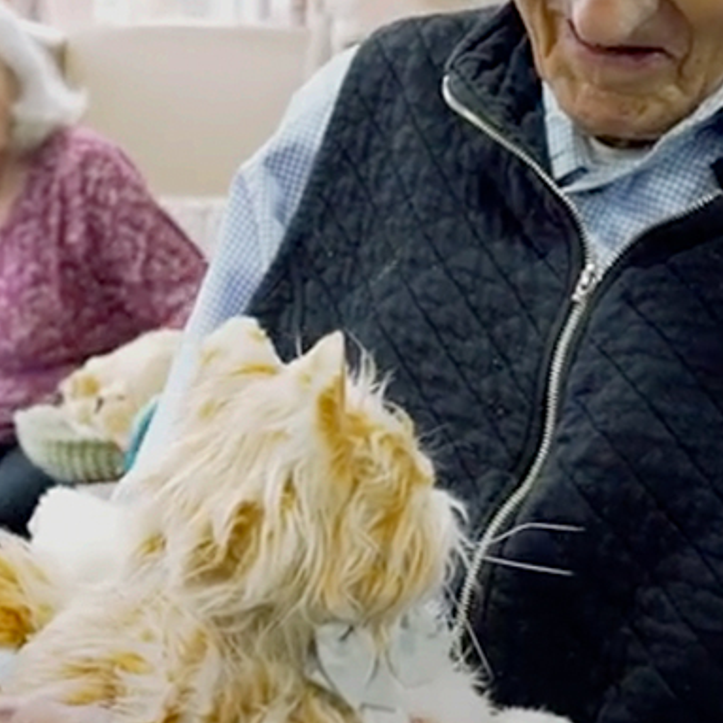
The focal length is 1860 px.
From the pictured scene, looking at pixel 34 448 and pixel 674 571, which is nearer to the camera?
pixel 674 571

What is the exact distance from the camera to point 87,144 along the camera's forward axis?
2.97m

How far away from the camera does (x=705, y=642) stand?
1.02 meters

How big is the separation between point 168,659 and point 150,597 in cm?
4

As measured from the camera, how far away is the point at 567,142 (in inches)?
46.2

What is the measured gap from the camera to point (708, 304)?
3.48ft

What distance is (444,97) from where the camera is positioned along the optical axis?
1.21 metres

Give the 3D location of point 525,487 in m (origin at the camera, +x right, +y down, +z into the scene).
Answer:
(0.09, 0.07, 1.06)

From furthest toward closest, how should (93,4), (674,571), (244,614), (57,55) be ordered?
1. (93,4)
2. (57,55)
3. (674,571)
4. (244,614)

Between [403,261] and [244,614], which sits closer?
[244,614]

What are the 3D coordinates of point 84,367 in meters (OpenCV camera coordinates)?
(-0.40, 0.01, 2.68)

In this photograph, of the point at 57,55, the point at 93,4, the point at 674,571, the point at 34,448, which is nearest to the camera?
the point at 674,571

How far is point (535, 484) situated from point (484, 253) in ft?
0.52

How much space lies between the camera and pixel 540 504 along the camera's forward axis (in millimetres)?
1046

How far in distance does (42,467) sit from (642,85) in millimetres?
1674

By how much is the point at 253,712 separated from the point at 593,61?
0.47 m

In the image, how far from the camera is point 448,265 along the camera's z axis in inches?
45.0

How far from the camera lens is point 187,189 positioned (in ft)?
11.5

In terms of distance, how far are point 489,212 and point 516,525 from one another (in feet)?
0.70

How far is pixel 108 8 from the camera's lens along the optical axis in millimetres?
5111

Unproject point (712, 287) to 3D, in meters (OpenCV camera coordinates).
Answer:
(0.20, -0.04, 1.06)

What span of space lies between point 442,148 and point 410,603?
1.58 feet

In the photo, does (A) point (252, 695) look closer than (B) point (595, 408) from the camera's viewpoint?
Yes
